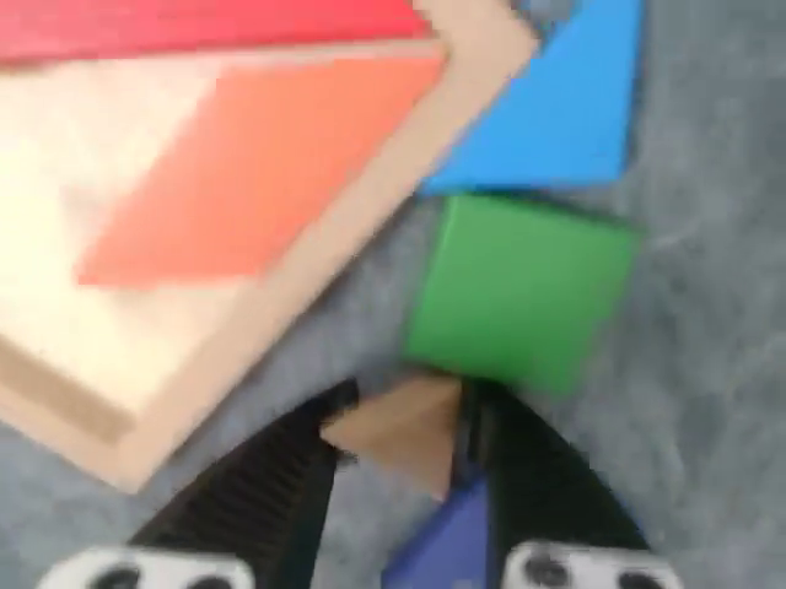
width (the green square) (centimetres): 4
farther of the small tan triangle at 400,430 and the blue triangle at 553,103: small tan triangle
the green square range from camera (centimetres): 11
